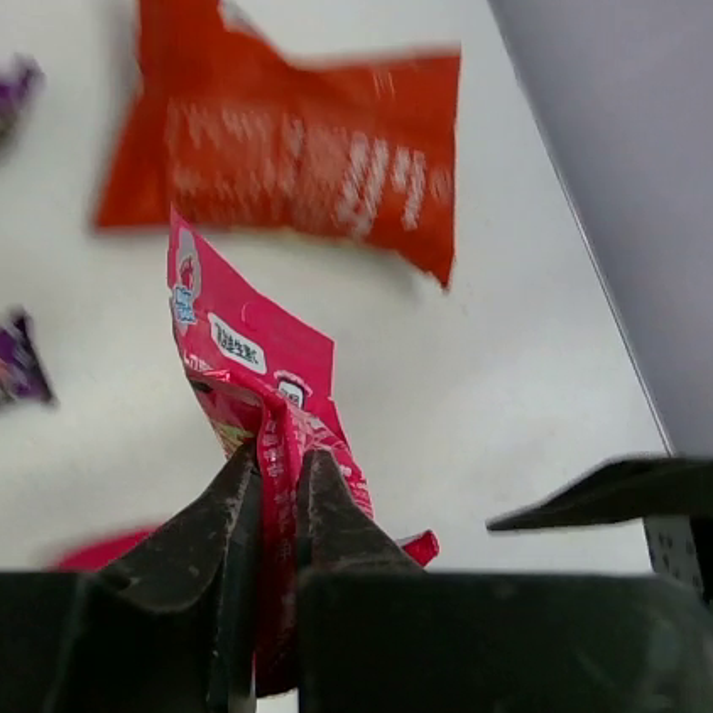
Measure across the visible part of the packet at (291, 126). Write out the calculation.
Real size ≈ 21.6 cm
Edge pixels: (138, 101), (453, 154)
Size in the image = √((453 − 138)² + (154 − 101)²) = 319 px
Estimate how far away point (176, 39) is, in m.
0.404
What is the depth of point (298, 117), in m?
0.417
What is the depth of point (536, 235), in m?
0.634
